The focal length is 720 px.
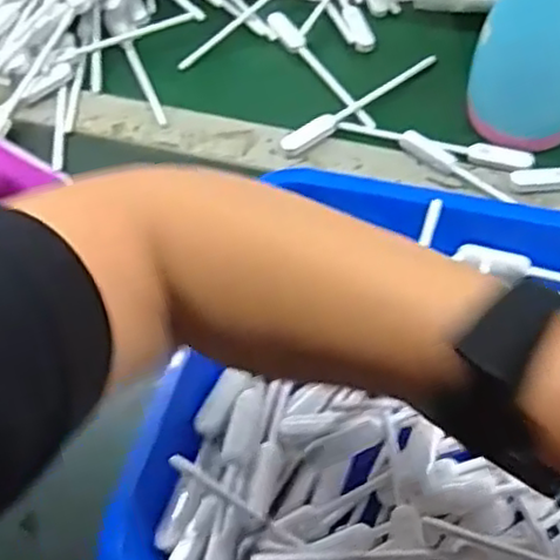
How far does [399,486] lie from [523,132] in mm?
272

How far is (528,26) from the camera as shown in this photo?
0.454 metres

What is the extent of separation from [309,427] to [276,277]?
0.167m

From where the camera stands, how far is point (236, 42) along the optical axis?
23.16 inches

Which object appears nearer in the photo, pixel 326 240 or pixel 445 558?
pixel 326 240

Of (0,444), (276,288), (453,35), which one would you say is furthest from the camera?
(453,35)

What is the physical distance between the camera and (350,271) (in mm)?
266

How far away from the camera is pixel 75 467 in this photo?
1.459 feet

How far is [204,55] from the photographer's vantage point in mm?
588

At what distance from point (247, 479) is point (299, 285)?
6.68 inches

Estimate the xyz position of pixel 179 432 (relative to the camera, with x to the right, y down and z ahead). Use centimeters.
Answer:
(-5.5, 8.4, 42.0)

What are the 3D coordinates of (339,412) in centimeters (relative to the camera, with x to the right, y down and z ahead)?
(3.5, 7.5, 41.5)

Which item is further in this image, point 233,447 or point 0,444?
point 233,447

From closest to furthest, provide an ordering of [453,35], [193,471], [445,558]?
[445,558], [193,471], [453,35]

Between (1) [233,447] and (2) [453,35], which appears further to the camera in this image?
(2) [453,35]

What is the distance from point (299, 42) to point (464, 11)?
0.134m

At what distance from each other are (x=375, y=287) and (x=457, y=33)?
370 mm

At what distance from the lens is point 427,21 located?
0.567 metres

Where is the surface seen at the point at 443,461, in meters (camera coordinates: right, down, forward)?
(0.089, 0.098, 0.394)

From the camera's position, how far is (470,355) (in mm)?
240

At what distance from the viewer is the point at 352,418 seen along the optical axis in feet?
1.334

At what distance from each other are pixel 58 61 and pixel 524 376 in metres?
0.471

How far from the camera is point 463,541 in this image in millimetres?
360
